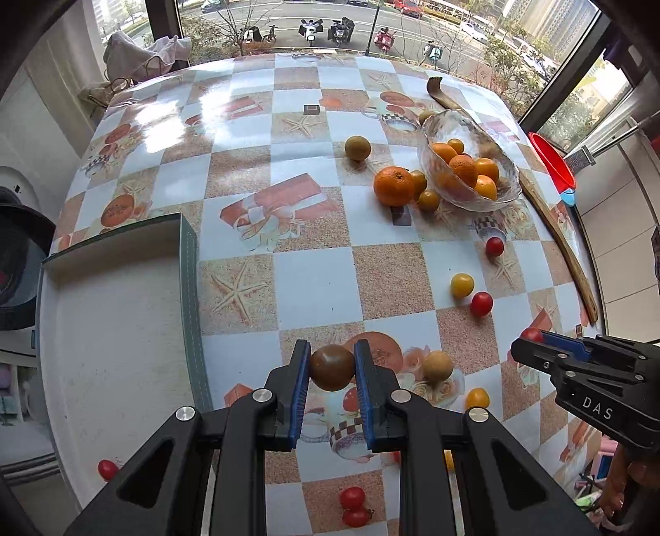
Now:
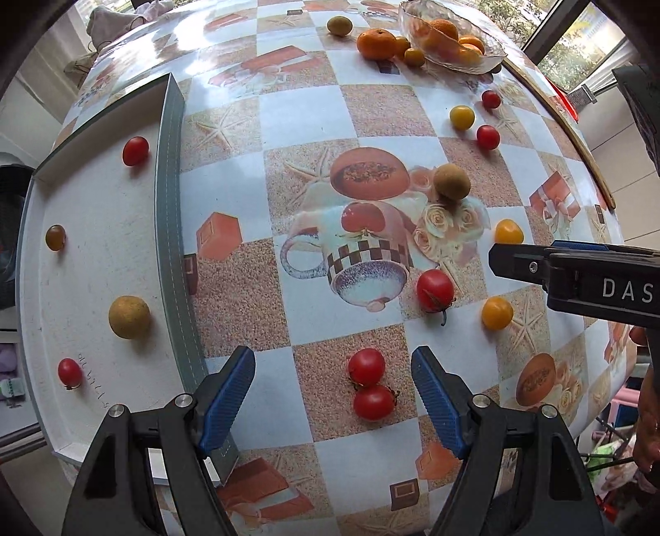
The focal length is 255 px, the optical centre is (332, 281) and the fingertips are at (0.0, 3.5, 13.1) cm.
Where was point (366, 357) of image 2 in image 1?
[352, 491]
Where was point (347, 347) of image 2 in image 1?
[340, 483]
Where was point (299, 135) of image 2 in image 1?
[311, 315]
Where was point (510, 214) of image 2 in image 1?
[485, 377]
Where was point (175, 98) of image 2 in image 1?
[188, 241]
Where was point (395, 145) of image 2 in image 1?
[396, 327]
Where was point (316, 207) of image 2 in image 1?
[323, 391]
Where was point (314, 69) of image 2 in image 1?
[328, 219]
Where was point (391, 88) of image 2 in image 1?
[401, 248]
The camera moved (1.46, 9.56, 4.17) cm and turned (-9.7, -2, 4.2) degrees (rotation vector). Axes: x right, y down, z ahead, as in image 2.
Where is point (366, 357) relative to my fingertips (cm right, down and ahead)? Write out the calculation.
In image 1: (352, 491)
Lens distortion: too large to triangulate
Depth by eye ~ 12.7 cm
Right of the camera = (x - centre x) * depth / focal length = (366 - 332) * 12.7 / 255 = 1.7 cm
Down from the camera = (y - centre y) * depth / focal length = (357 - 281) * 12.7 / 255 = 3.8 cm
From the fingertips = (right, down, depth) - fingertips = (1.7, 3.8, 12.7) - (0.0, 3.5, 13.1) = (1.7, 0.3, -0.4) cm
If I closed now, would that point be between the fingertips? yes
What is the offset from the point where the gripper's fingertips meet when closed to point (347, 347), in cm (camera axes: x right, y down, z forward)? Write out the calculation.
In image 1: (340, 483)
Lens distortion: too large to triangulate
Depth by eye ~ 14.0 cm
Right of the camera = (x - centre x) * depth / focal length = (347 - 332) * 14.0 / 255 = 0.8 cm
Down from the camera = (y - centre y) * depth / focal length = (347 - 281) * 14.0 / 255 = 3.6 cm
From the fingertips = (right, down, depth) - fingertips = (0.8, 3.6, 14.0) - (0.0, 3.5, 13.1) = (0.8, 0.1, 0.9) cm
If I closed now, would that point be between the fingertips? maybe
